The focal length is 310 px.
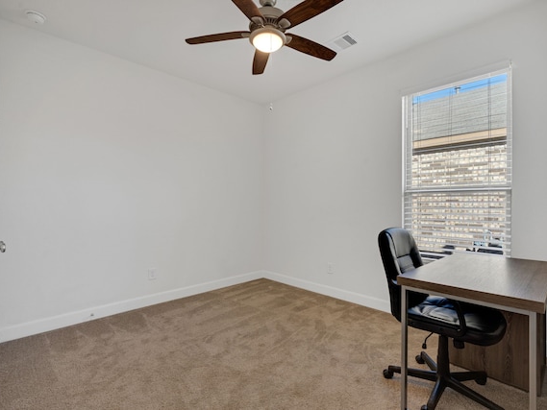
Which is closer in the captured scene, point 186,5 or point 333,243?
point 186,5

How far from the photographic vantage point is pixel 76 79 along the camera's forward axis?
9.82 feet

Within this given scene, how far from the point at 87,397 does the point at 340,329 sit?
203 centimetres

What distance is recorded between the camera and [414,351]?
2.41 metres

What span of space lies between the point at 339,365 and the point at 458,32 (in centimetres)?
305

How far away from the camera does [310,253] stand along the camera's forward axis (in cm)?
411

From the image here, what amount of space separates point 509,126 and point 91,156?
12.6ft

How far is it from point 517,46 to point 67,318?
464 cm

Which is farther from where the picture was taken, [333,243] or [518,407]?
[333,243]

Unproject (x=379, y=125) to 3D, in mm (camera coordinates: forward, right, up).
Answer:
(3395, 1176, 887)

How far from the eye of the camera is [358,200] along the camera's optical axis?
11.8ft

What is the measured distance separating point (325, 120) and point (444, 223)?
188 cm

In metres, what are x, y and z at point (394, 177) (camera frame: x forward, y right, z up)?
(3.27, 1.30, 0.30)

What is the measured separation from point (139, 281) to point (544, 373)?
365 centimetres

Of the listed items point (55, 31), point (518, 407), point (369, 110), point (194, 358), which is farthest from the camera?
point (369, 110)

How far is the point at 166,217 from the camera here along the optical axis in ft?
12.1

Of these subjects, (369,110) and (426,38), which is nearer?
(426,38)

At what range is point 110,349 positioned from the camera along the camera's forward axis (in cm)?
250

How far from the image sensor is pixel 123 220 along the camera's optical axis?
131 inches

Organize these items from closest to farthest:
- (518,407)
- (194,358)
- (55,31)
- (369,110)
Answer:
(518,407) → (194,358) → (55,31) → (369,110)

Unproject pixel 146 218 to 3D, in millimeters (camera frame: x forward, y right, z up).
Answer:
(3508, -1456, -155)

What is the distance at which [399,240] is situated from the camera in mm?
2129

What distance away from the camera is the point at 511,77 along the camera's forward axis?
252 cm
